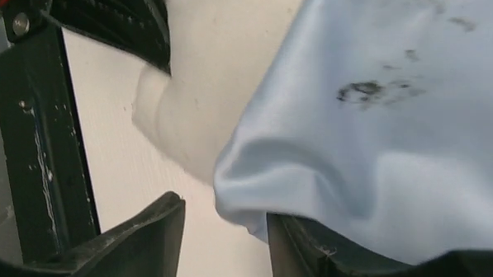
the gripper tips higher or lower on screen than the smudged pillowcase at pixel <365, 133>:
lower
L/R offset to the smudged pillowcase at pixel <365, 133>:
right: 5.3 cm
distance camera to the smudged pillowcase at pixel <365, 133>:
12.0 cm
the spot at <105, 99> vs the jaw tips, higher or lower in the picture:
higher
